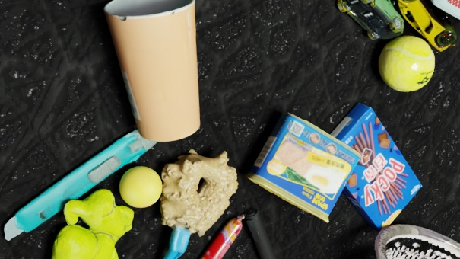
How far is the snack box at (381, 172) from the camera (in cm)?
86.1
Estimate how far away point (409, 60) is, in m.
0.78
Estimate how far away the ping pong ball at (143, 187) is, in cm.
67.2
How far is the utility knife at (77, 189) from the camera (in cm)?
65.0
